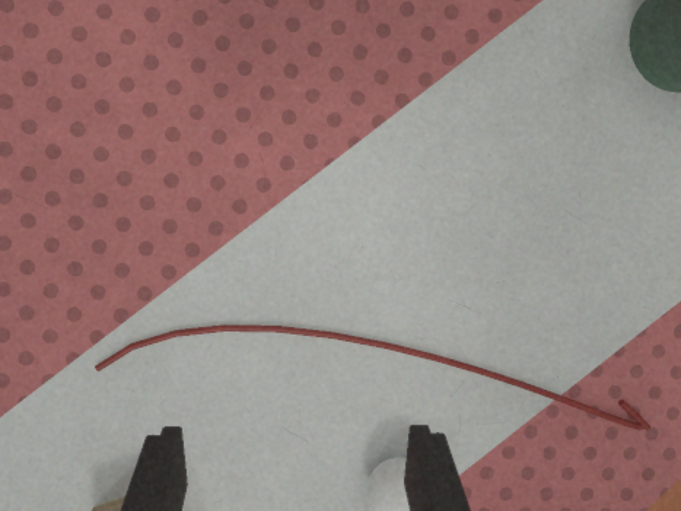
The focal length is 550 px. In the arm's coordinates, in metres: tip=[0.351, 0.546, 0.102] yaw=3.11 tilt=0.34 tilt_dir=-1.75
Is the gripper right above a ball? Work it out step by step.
Ball: pixel (388, 486)
Where the gripper would land: (280, 318)
Gap right in the picture ≈ 0.059 m
Gap up in the picture ≈ -0.087 m
Picture right, in the arm's axes = (cos(yaw), sin(yaw)) = (cos(3.11), sin(3.11)) = (-1.000, 0.032)
Picture up, in the arm's axes = (-sin(yaw), cos(yaw)) = (-0.032, -1.000)
Move = gap right · picture right + gap up · picture up = 0.059 · (-1.000, 0.032) + (-0.087) · (-0.032, -1.000) = (-0.056, 0.089) m
New position = tip + move = (0.351, 0.546) + (-0.056, 0.089) = (0.295, 0.635) m
Length of the move = √((-0.056)² + 0.089²) = 0.105 m
Lined up (within 0.02 m)? 0.105 ≥ 0.02, so no
